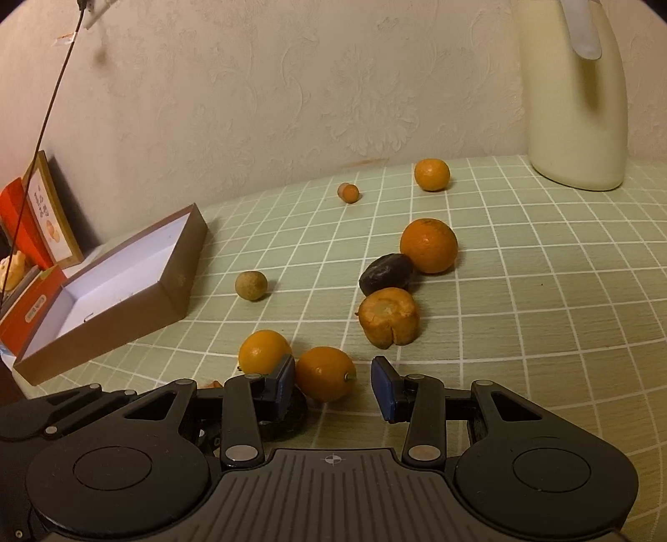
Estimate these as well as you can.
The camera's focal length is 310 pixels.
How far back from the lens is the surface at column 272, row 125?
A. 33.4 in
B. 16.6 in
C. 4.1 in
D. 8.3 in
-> B
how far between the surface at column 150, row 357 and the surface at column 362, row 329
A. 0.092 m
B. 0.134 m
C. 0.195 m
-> C
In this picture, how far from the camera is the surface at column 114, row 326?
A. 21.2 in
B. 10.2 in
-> B
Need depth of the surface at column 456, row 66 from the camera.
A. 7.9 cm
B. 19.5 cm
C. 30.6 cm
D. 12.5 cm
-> C
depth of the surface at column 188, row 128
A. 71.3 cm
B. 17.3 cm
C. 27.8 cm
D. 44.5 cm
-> D
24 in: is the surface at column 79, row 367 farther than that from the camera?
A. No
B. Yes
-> A
